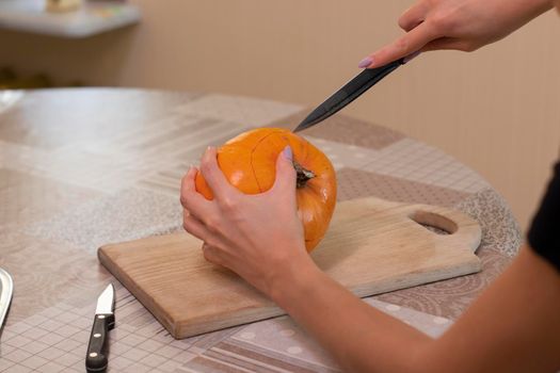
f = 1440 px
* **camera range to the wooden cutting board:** 167 cm
